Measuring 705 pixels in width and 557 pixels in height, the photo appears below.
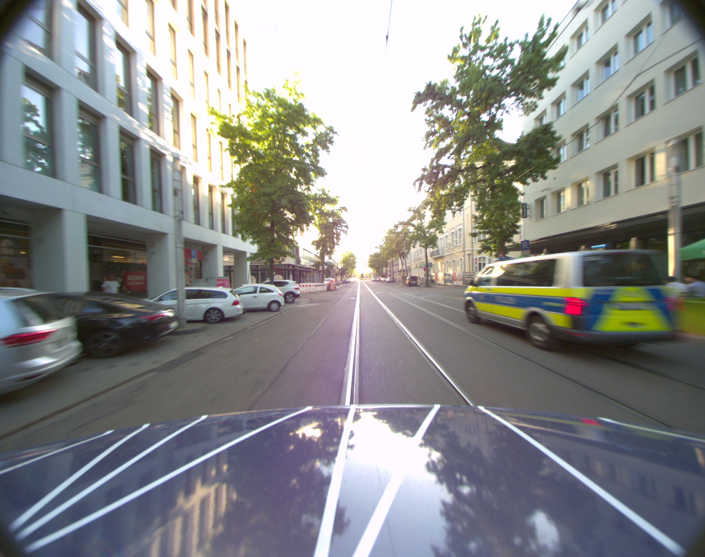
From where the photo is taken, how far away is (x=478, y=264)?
3186 centimetres

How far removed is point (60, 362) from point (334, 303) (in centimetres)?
1340

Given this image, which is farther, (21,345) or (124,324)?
(124,324)

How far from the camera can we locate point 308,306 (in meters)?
16.1

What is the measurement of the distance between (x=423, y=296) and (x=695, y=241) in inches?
588

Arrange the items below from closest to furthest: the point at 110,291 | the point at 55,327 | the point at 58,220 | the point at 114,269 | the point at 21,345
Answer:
the point at 21,345
the point at 55,327
the point at 58,220
the point at 110,291
the point at 114,269

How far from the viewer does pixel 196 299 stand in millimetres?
10498

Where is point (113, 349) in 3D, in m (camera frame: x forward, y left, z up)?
(5.41, 5.26, -1.49)

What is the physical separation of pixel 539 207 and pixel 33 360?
1001 inches

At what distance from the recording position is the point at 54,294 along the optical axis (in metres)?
7.45

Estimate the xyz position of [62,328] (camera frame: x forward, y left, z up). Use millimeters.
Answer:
(4287, 5047, -812)

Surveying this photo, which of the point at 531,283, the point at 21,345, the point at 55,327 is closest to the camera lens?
the point at 21,345

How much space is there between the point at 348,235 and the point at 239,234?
18335 mm

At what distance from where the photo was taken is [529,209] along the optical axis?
64.9 feet

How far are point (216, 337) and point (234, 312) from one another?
1.93 metres

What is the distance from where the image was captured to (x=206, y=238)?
14.3 meters

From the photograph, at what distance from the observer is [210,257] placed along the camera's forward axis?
50.5ft

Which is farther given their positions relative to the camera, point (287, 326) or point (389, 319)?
point (389, 319)

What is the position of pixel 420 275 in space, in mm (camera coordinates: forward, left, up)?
(53099, -14368, 1258)

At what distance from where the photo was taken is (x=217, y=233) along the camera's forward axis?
1545 cm

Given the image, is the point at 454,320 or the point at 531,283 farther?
the point at 454,320

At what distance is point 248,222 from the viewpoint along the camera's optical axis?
45.8 feet

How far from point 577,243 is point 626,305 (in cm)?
1598
